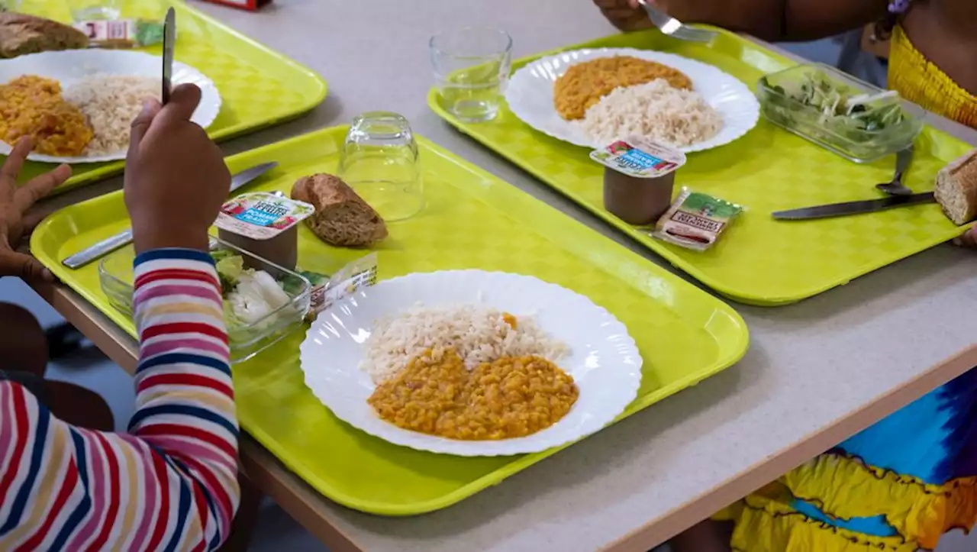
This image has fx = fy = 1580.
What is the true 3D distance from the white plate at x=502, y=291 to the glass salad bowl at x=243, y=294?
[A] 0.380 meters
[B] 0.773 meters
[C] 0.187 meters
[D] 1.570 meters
[C]
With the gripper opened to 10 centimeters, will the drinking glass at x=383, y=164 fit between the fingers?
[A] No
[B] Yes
[B]
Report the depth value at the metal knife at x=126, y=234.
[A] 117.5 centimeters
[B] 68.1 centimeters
[A]
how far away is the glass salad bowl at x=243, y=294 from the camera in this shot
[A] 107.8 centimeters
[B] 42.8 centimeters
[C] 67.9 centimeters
[A]
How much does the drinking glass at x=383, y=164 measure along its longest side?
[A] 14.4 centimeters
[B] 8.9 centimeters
[B]
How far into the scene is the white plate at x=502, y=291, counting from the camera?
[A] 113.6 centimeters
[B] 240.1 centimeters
[A]
